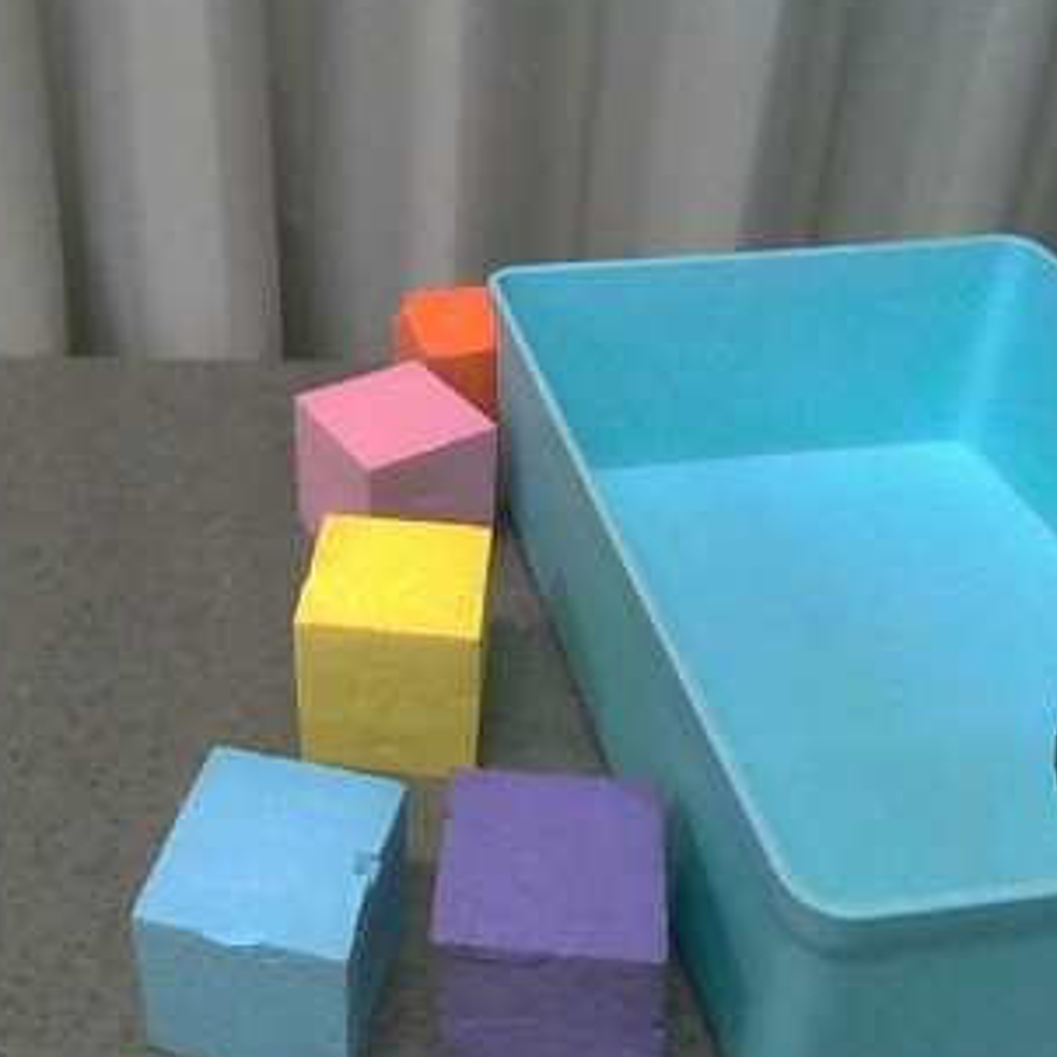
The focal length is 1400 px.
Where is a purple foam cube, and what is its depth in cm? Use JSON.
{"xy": [554, 932], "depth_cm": 34.3}
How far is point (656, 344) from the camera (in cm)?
59.1
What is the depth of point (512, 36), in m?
0.660
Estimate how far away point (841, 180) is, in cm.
71.7
